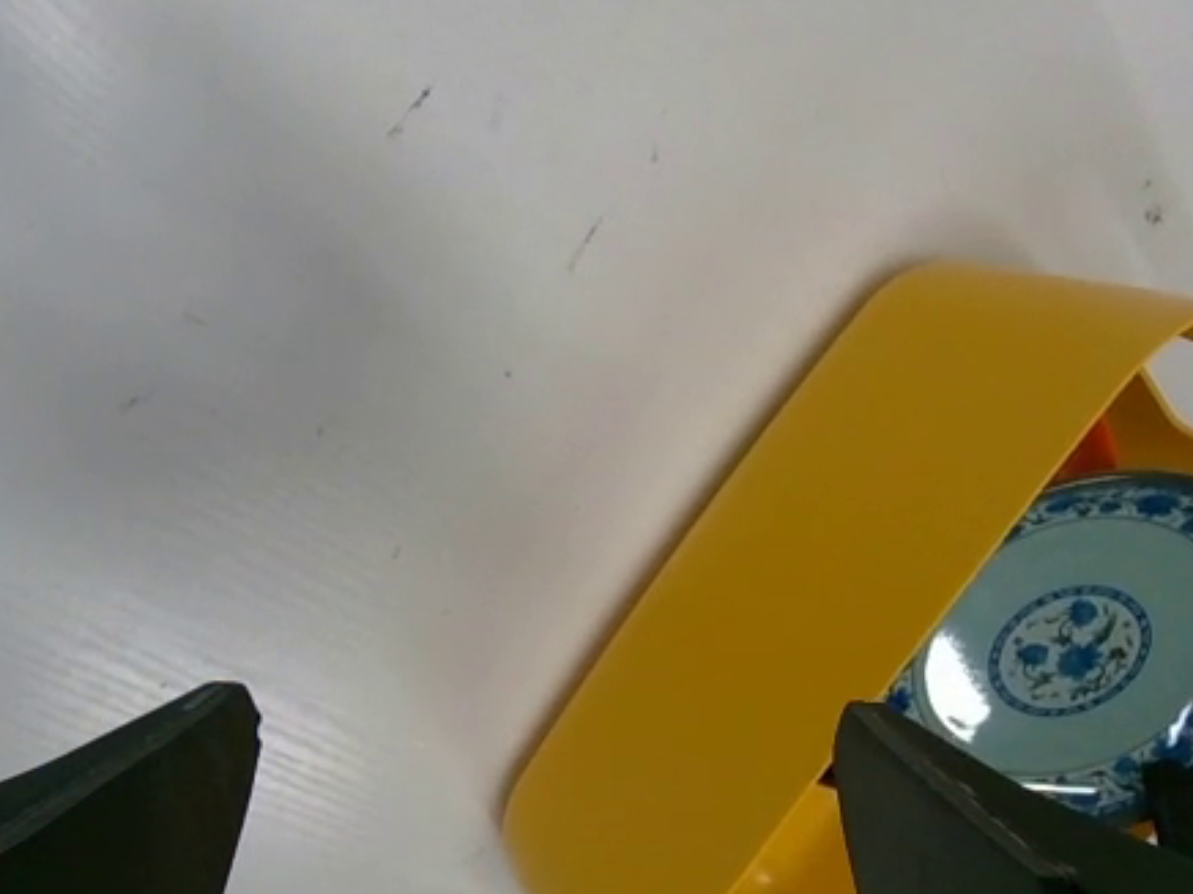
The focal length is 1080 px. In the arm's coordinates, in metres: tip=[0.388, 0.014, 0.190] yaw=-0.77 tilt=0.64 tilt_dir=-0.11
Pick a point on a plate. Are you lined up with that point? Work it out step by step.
Plate: at (1139, 624)
Going straight down, the gripper lands at: (225, 375)
Gap right in the picture ≈ 0.258 m
Gap up in the picture ≈ -0.095 m
Picture right, in the arm's axes = (cos(yaw), sin(yaw)) = (cos(-0.77), sin(-0.77)) = (0.718, -0.696)
Picture up, in the arm's axes = (-sin(yaw), cos(yaw)) = (0.696, 0.718)
Move = gap right · picture right + gap up · picture up = 0.258 · (0.718, -0.696) + (-0.095) · (0.696, 0.718) = (0.119, -0.248) m
Target = tip + move = (0.388, 0.014) + (0.119, -0.248) = (0.507, -0.234) m
Length of the move = √(0.119² + (-0.248)²) = 0.275 m
Lined up (within 0.02 m)? 0.275 ≥ 0.02, so no
